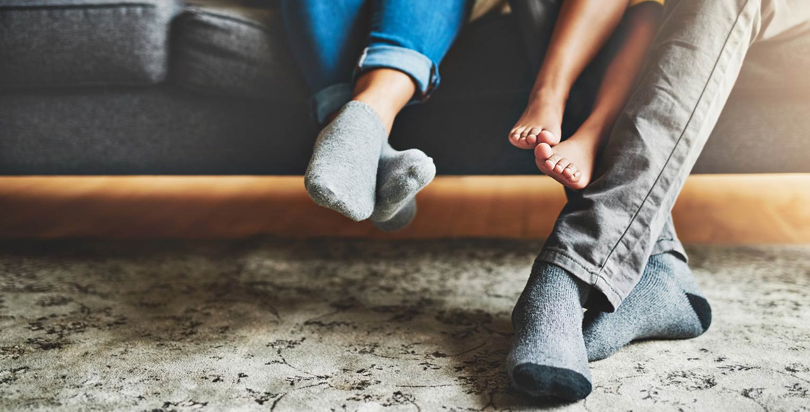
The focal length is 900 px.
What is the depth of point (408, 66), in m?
1.50
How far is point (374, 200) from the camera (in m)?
1.32
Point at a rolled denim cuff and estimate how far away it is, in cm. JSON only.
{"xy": [403, 65], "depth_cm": 149.6}
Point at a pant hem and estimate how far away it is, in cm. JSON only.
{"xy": [584, 277], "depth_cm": 122.3}
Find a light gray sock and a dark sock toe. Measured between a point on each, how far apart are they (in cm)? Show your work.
Light gray sock: at (550, 336), depth: about 116.2 cm
Dark sock toe: at (551, 381), depth: about 110.5 cm
Offset in the image plane: about 4.8 cm
Depth offset = 116.2 - 110.5 = 5.7 cm
Total distance = sqrt(offset in the image plane^2 + depth offset^2) = sqrt(4.8^2 + 5.7^2) = 7.5 cm
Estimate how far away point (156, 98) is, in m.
1.93
